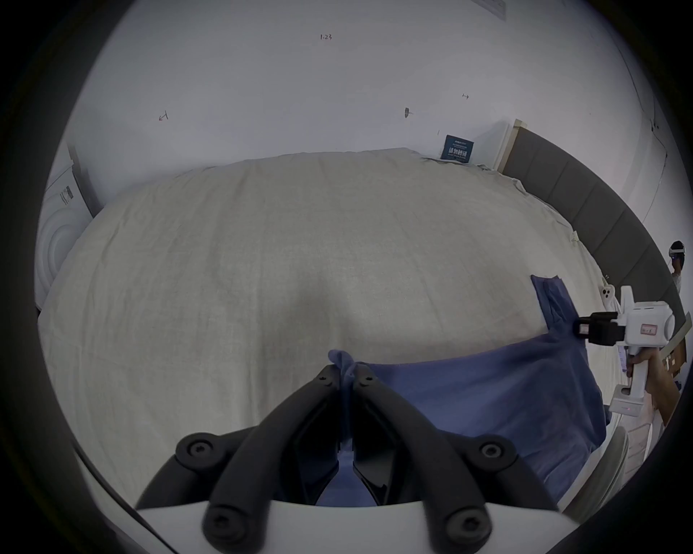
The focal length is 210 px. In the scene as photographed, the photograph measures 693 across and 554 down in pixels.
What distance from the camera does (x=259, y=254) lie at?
293mm

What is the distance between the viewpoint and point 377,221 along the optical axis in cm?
36.6

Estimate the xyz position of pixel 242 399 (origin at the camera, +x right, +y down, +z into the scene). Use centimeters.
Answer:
(-10.9, 12.6, 17.0)

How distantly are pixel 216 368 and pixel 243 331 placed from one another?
0.054m

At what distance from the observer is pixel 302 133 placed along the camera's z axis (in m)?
0.641

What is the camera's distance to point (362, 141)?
704 mm

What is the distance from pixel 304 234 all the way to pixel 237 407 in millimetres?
266

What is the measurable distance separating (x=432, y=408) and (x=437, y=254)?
24.1 centimetres

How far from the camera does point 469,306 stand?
26.4cm

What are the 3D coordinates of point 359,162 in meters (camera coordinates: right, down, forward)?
(0.039, -0.362, 0.577)

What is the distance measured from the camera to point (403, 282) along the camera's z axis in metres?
0.281

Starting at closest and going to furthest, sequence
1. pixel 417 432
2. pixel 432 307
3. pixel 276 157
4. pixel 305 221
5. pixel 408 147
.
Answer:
pixel 417 432 < pixel 432 307 < pixel 305 221 < pixel 276 157 < pixel 408 147

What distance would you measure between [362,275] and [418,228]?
16.7 centimetres

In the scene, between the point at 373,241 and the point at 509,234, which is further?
the point at 509,234

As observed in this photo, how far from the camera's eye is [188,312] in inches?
8.65

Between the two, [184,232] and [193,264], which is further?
[184,232]

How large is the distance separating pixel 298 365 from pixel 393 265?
0.627 feet

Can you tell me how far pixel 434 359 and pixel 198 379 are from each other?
274 mm

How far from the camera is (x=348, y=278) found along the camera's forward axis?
27.7cm

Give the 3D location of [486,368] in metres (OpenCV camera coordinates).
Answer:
(0.157, 0.102, 0.181)

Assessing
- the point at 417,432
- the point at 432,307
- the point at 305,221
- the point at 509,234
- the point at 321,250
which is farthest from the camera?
the point at 509,234

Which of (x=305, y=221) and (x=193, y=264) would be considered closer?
(x=193, y=264)

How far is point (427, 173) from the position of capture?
569mm
